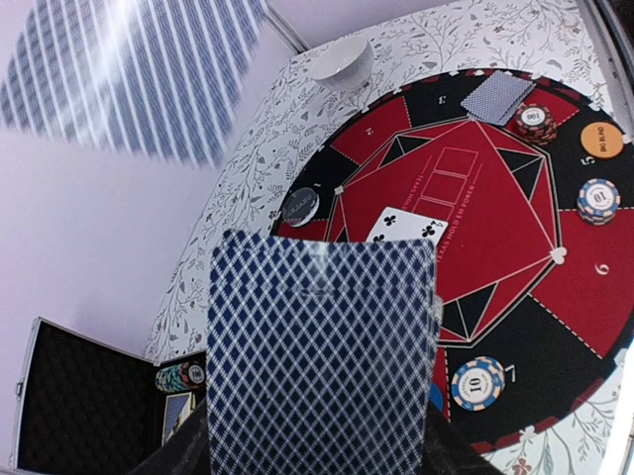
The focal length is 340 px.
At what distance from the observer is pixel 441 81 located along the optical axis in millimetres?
433

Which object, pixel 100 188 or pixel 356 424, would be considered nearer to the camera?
pixel 356 424

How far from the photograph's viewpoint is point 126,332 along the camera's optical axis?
1.836 ft

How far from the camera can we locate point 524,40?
37.3 centimetres

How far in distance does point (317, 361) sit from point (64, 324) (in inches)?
24.03

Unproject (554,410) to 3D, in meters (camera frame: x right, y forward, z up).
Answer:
(0.185, 0.190, -0.136)

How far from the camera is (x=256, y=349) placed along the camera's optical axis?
71 millimetres

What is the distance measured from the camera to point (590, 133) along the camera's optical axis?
259 millimetres

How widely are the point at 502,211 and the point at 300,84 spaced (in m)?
0.551

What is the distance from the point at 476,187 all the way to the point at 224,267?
32.2 centimetres

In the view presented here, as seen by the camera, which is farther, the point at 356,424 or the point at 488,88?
the point at 488,88

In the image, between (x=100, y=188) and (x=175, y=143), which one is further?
(x=175, y=143)

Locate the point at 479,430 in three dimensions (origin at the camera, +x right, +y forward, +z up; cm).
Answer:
(13.4, 21.9, -16.0)

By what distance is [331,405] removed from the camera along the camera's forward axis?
68 mm

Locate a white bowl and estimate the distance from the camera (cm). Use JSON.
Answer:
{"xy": [344, 61], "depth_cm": 52.5}

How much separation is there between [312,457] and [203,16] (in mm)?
838

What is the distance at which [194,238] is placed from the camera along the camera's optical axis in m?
0.645

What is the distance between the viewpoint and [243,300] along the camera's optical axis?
7.2cm
